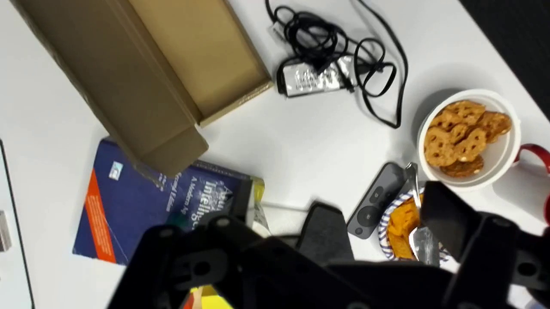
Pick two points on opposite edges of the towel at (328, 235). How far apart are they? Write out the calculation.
Actual size ~ 9.2 cm
Opposite edges: (302, 225), (351, 245)
Apparent size = sqrt((351 - 302)**2 + (245 - 225)**2) = 53 px
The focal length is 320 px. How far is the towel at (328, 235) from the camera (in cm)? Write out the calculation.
Distance = focal length * actual size / apparent size = 320 * 9.2 / 53 = 55.5 cm
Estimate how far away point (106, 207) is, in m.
0.47
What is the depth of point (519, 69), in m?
1.29
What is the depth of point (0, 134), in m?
0.47
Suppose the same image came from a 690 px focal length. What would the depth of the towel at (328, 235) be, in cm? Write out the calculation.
Distance = focal length * actual size / apparent size = 690 * 9.2 / 53 = 119.8 cm
